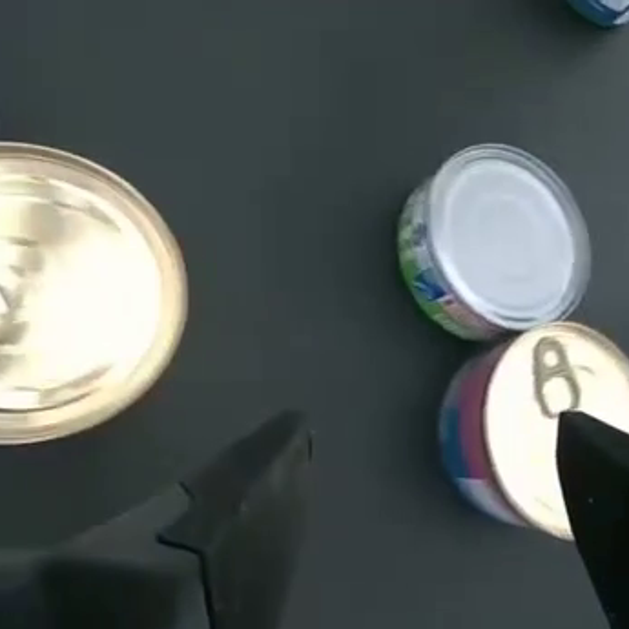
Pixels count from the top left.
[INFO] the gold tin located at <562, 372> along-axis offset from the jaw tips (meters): 0.12
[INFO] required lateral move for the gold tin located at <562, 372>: right
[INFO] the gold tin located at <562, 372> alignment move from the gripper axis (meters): 0.06 right and 0.04 down
